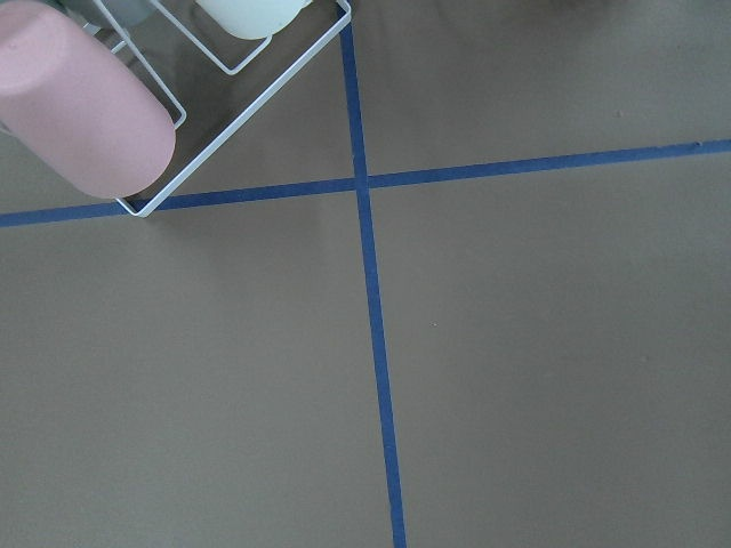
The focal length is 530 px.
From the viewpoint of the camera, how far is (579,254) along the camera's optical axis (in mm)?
412

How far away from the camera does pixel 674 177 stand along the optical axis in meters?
0.412

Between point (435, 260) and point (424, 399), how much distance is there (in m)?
0.107

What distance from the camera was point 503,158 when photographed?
410 millimetres

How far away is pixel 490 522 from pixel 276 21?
15.21 inches

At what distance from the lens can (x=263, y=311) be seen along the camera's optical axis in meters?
0.409

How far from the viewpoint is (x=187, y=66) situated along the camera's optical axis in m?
0.405

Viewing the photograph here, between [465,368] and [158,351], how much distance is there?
23.7 cm

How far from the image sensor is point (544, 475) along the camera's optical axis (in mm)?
413

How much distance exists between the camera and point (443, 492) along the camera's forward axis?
41.2 cm

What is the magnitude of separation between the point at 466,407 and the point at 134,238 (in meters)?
0.287

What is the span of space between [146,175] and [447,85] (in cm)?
23.0

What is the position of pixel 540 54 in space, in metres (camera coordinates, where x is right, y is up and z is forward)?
(0.135, 0.172, 0.410)

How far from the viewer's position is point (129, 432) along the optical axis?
16.05 inches

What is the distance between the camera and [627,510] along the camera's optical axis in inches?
16.29

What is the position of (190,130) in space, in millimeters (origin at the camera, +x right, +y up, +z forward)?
(-134, 112, 405)

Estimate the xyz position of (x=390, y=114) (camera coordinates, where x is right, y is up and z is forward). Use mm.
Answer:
(18, 125, 409)

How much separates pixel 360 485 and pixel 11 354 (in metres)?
0.286
